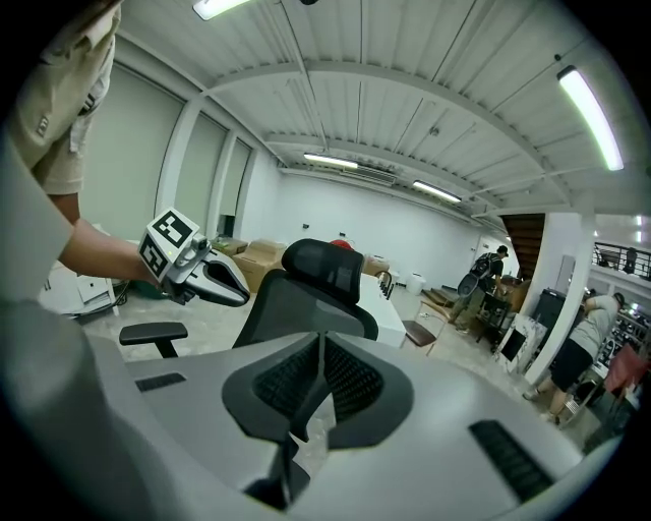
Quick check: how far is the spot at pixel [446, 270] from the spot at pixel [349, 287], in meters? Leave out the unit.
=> 5.00
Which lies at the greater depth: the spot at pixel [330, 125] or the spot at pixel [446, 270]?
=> spot at pixel [446, 270]
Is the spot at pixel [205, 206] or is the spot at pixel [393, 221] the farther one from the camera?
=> spot at pixel [393, 221]
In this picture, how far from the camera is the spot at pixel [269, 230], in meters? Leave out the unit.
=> 4.32
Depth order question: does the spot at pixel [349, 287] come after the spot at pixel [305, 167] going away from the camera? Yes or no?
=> No
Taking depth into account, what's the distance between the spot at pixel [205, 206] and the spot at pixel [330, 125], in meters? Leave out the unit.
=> 2.57
